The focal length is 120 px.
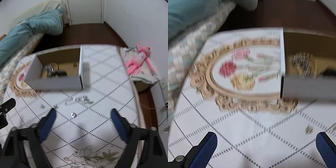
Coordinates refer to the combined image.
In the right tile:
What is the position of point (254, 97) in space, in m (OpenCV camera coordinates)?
(0.005, 0.025, 0.227)

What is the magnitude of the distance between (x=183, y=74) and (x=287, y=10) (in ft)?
5.032

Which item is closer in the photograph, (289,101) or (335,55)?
(289,101)

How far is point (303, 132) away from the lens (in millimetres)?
175

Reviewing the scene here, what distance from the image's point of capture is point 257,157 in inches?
6.53

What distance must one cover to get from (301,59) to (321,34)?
0.240 feet

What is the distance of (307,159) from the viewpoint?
0.488 feet

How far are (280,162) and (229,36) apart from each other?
1.167 feet

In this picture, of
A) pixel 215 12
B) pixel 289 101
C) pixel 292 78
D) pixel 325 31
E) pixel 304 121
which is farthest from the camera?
pixel 325 31

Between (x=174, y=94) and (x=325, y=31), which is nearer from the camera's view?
(x=174, y=94)

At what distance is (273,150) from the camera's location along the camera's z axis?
0.168 meters

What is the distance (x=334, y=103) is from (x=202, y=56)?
1.138 ft

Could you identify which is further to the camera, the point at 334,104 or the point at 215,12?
the point at 215,12

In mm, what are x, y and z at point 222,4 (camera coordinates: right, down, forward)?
(-185, -467, 585)

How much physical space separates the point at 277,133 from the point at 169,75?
32.3 cm

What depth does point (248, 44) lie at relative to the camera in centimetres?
31.8

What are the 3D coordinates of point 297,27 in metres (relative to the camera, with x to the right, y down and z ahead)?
(0.448, -0.593, 1.085)

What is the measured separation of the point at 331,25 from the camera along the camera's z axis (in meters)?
1.079

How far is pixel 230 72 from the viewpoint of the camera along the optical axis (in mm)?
271

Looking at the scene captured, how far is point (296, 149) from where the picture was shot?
163 millimetres

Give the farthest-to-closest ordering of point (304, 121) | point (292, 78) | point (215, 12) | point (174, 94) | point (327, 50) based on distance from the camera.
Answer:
point (215, 12) → point (174, 94) → point (327, 50) → point (304, 121) → point (292, 78)

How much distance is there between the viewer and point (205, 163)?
76mm

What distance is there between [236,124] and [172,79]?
0.780ft
